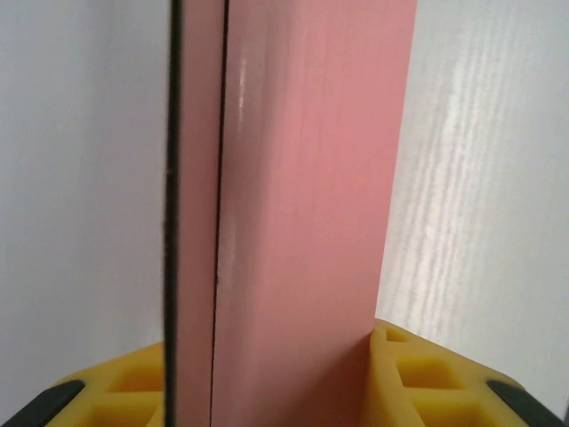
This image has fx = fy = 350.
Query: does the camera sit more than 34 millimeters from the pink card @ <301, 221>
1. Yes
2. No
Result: 1
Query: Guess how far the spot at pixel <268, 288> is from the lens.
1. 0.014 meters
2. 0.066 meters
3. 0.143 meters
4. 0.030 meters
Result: 2
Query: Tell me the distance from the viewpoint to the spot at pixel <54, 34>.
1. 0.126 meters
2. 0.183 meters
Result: 2
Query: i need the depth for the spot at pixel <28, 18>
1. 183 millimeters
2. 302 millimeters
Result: 1
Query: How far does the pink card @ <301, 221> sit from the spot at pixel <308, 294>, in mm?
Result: 15 millimeters
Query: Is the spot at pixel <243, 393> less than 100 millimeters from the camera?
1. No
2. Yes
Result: 2
